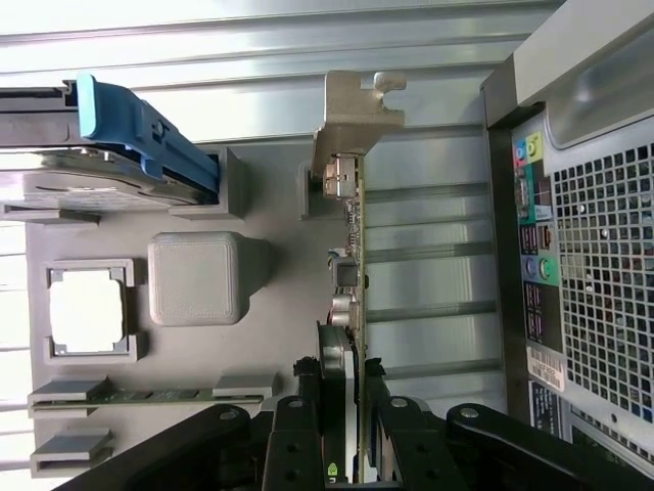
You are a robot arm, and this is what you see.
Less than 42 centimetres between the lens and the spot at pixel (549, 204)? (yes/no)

Yes

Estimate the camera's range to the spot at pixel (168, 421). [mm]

I'd estimate 261 millimetres.

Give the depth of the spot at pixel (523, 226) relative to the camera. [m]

Its depth is about 0.245 metres.

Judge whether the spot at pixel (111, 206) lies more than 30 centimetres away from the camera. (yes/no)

No

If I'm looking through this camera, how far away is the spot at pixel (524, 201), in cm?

About 23.9 centimetres from the camera.

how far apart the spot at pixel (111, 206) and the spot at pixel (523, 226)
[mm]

About 240 millimetres apart.

